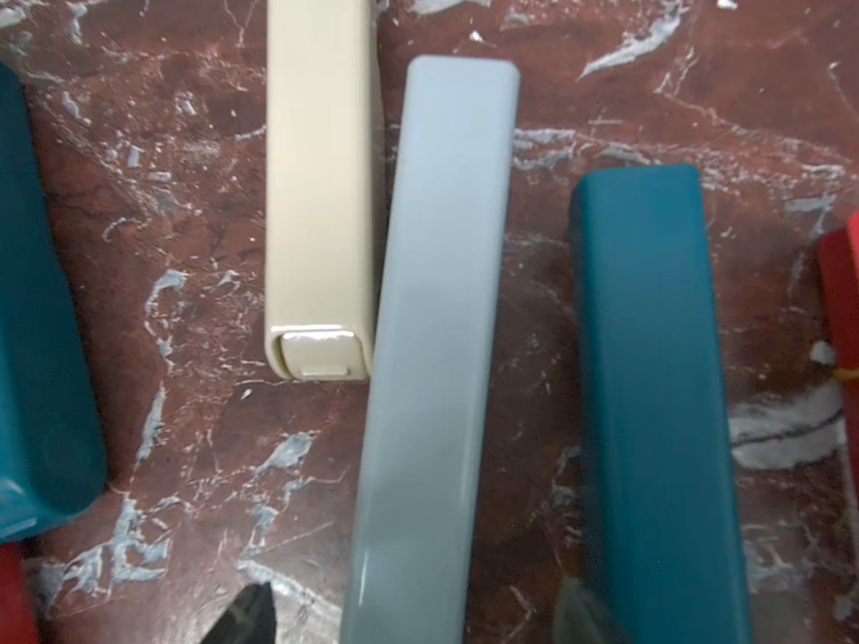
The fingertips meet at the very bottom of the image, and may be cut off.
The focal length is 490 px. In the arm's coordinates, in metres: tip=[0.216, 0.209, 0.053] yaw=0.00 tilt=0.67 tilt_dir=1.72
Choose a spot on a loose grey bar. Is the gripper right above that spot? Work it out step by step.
Loose grey bar: at (428, 390)
Going straight down, the gripper lands at: (421, 591)
Error right in the picture ≈ 0.002 m
Error up in the picture ≈ 0.040 m
Picture right, in the arm's axes = (cos(yaw), sin(yaw)) = (cos(0.00), sin(0.00)) = (1.000, 0.000)
Picture up, in the arm's axes = (-sin(yaw), cos(yaw)) = (0.000, 1.000)
Move = error right × picture right + error up × picture up = 0.002 × (1.000, 0.000) + 0.040 × (0.000, 1.000) = (0.002, 0.040) m
New position = tip + move = (0.216, 0.209) + (0.002, 0.040) = (0.218, 0.249) m
Length of the move = √(0.002² + 0.040²) = 0.040 m
Lined up (within 0.02 m)? 0.040 ≥ 0.02, so no
